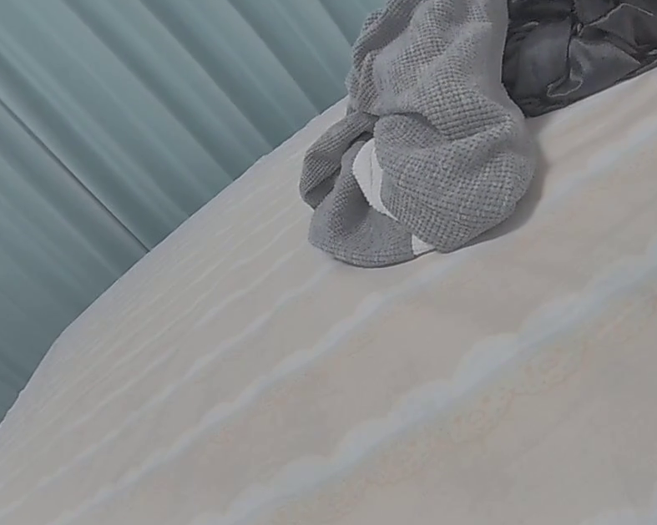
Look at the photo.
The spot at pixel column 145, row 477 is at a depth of 22.9 cm.
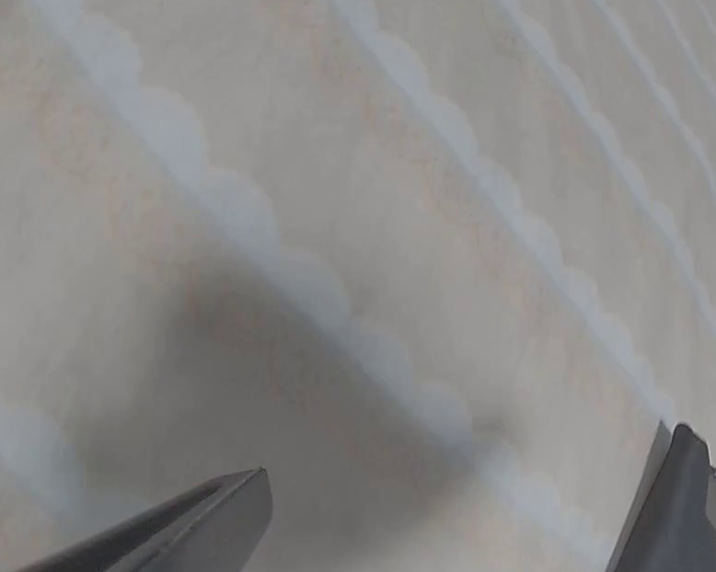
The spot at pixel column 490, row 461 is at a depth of 15.8 cm.
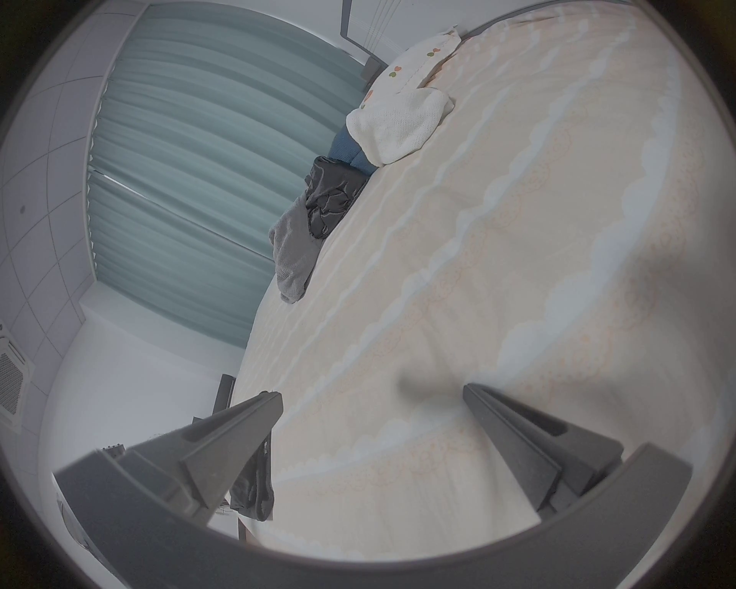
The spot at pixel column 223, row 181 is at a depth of 119.9 cm.
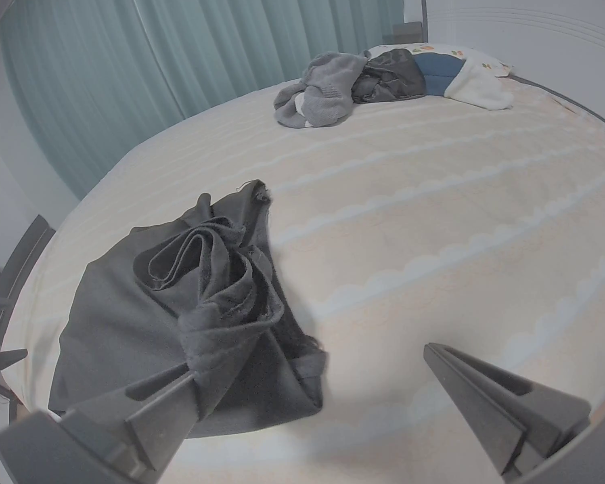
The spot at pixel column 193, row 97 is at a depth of 125.5 cm.
